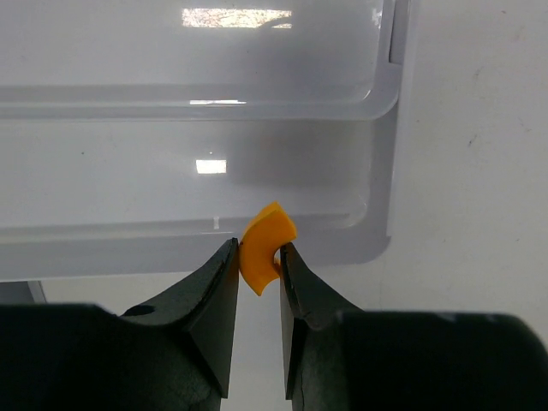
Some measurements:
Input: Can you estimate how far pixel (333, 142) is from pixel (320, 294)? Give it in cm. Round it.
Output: 13
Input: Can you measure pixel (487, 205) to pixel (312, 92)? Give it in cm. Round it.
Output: 14
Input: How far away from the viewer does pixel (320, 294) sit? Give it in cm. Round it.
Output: 9
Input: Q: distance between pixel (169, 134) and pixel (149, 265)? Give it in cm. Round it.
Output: 8
